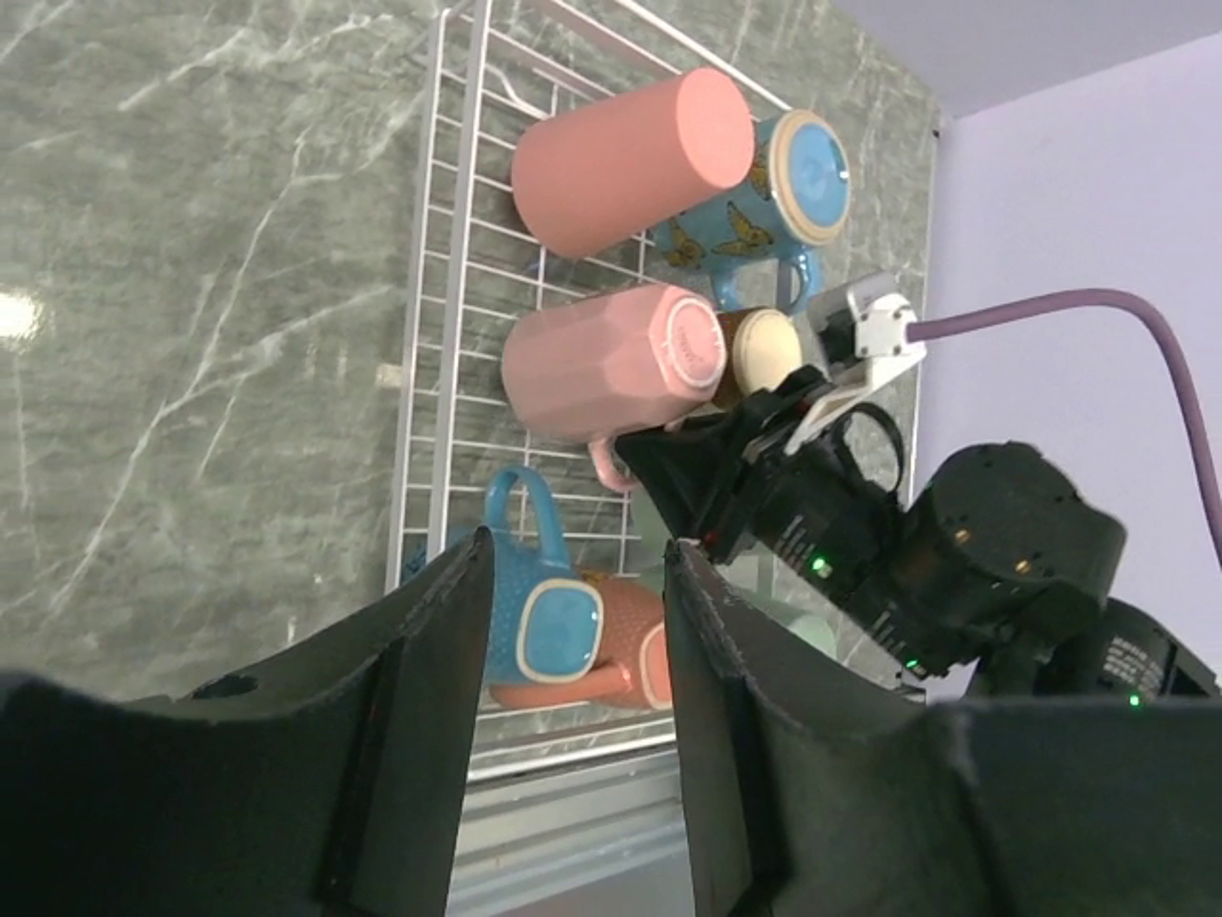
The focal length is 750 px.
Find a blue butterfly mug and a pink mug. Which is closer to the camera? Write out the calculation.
Blue butterfly mug: at (787, 209), depth ~ 45.0 cm
Pink mug: at (600, 367), depth ~ 37.8 cm
Compare the depths: 37.8 < 45.0
Closer: pink mug
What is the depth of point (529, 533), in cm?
51.7
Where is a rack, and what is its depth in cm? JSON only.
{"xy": [510, 65], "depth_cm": 50.5}
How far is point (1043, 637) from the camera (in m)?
0.312
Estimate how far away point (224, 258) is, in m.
0.395
